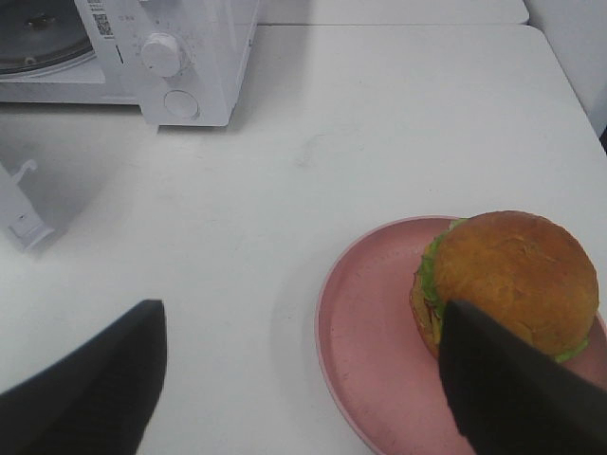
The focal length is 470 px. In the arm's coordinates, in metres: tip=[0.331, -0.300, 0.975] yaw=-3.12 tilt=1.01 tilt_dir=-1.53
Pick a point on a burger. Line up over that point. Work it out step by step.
Burger: at (513, 281)
Spot straight below the gripper: below the image
Gap right in the image ≈ 0.128 m
Gap up in the image ≈ 0.093 m
Image right, in the arm's axes = (cos(yaw), sin(yaw)) = (cos(-3.12), sin(-3.12)) = (-1.000, -0.022)
Image up, in the arm's axes = (-sin(yaw), cos(yaw)) = (0.022, -1.000)
Move = gap right * image right + gap up * image up = 0.128 * (-1.000, -0.022) + 0.093 * (0.022, -1.000) = (-0.126, -0.096) m
Target = tip + move = (0.331, -0.300) + (-0.126, -0.096) = (0.205, -0.396) m
Distance to move = sqrt((-0.126)^2 + (-0.096)^2) = 0.158 m
Lined up to begin with (within 0.02 m)? 0.158 >= 0.02, so no
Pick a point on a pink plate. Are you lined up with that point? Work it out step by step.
Pink plate: at (378, 351)
Spot straight below the gripper: below the image
Gap right in the image ≈ 0.055 m
Gap up in the image ≈ 0.086 m
Image right, in the arm's axes = (cos(yaw), sin(yaw)) = (cos(-3.12), sin(-3.12)) = (-1.000, -0.022)
Image up, in the arm's axes = (-sin(yaw), cos(yaw)) = (0.022, -1.000)
Move = gap right * image right + gap up * image up = 0.055 * (-1.000, -0.022) + 0.086 * (0.022, -1.000) = (-0.053, -0.087) m
Target = tip + move = (0.331, -0.300) + (-0.053, -0.087) = (0.278, -0.387) m
Distance to move = sqrt((-0.053)^2 + (-0.087)^2) = 0.102 m
Lined up (within 0.02 m)? 0.102 >= 0.02, so no
